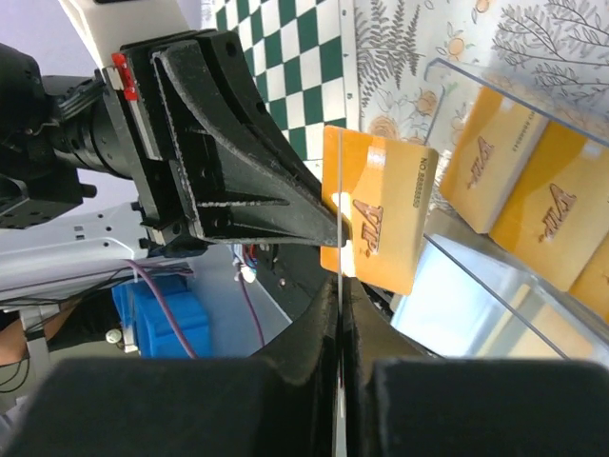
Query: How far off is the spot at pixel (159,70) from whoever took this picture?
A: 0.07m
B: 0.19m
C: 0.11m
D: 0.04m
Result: B
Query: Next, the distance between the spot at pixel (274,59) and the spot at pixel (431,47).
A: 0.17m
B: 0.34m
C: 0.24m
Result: C
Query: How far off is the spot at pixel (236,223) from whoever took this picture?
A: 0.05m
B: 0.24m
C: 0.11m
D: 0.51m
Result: B
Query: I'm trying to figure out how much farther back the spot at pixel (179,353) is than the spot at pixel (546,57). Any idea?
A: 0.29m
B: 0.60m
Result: B
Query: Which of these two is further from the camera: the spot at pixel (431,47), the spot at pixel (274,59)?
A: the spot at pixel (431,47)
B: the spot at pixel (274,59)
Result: B
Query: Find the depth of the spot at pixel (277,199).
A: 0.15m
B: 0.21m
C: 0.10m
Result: B
